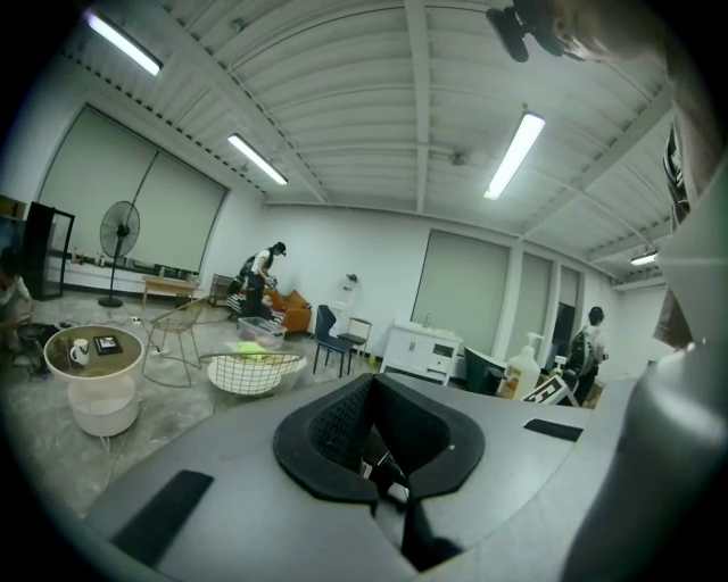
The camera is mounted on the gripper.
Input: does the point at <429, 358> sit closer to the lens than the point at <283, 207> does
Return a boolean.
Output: true
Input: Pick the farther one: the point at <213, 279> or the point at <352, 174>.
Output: the point at <213, 279>
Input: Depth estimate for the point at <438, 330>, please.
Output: 2.68 m
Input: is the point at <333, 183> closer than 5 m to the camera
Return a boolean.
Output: true
